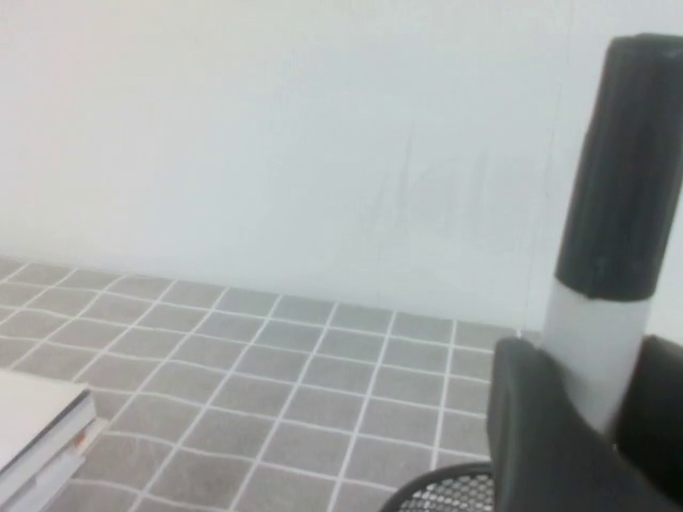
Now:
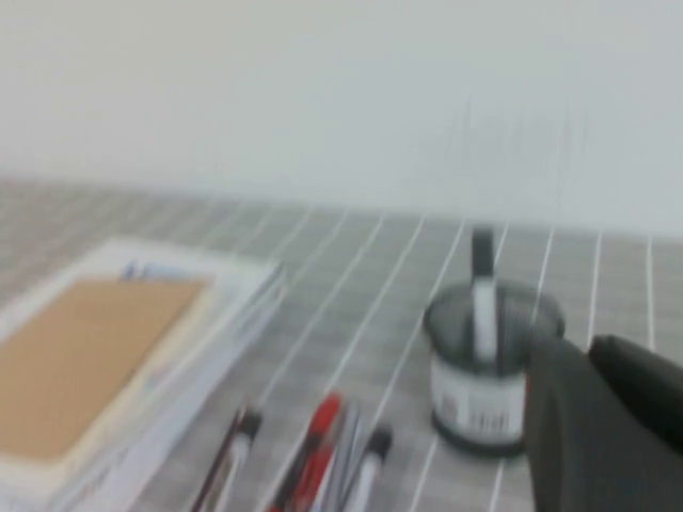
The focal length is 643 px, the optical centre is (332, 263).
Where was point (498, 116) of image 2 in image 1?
[431, 203]
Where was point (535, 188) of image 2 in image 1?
[478, 304]
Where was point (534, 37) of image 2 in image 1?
[484, 95]
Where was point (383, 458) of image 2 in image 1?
out of view
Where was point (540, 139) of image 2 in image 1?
[487, 236]
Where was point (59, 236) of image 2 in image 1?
out of view
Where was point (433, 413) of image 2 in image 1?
out of view
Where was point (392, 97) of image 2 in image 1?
[283, 168]
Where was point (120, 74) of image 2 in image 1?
out of view
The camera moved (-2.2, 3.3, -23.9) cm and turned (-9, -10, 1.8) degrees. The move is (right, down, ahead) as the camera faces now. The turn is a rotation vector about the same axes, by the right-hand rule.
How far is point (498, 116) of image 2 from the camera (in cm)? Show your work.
Same point in image 1: (431, 203)
Lens distortion: small
Without the rotation = (431, 203) rotated by (9, 10, -1.8) degrees = (551, 88)
Shift in x = 551 - 498 = 53 px
Pixels from centre = 551 - 332 = 219 px
Depth = (focal length * move right - pixels from centre * move ahead) / shift = (643 * (-2.2) - 219 * (-23.9)) / 53 = (-1414.6 - (-5234.1)) / 53 = 3819.5 / 53 = 72.1 cm
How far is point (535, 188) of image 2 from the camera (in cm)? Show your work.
Same point in image 1: (478, 304)
Lens distortion: small
Without the rotation = (478, 304) rotated by (9, 10, -1.8) degrees = (603, 195)
Shift in x = 603 - 535 = 68 px
Pixels from centre = 603 - 332 = 271 px
Depth = (focal length * move right - pixels from centre * move ahead) / shift = (643 * (-2.2) - 271 * (-23.9)) / 68 = (-1414.6 - (-6476.9)) / 68 = 5062.3 / 68 = 74.4 cm
